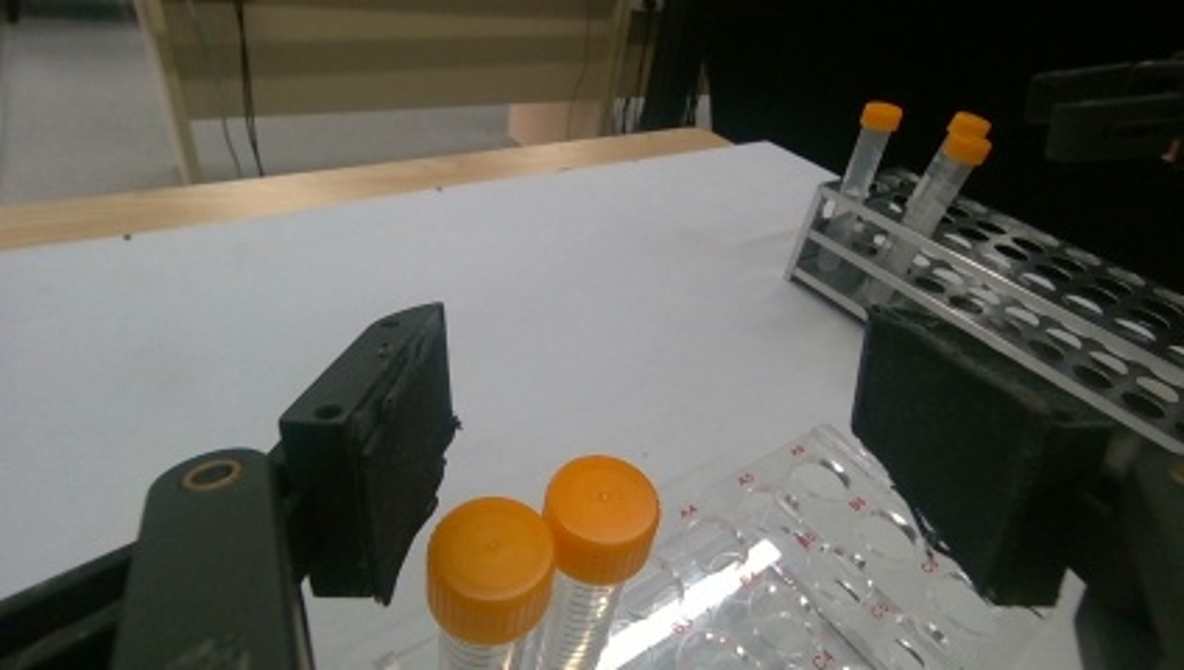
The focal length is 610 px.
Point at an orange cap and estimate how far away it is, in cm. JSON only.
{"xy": [490, 548], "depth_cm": 9.6}
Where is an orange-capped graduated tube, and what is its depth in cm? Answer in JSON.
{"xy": [881, 115], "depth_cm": 35.5}
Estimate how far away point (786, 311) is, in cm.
40.2
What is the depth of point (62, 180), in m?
1.719
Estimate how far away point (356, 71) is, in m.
1.474
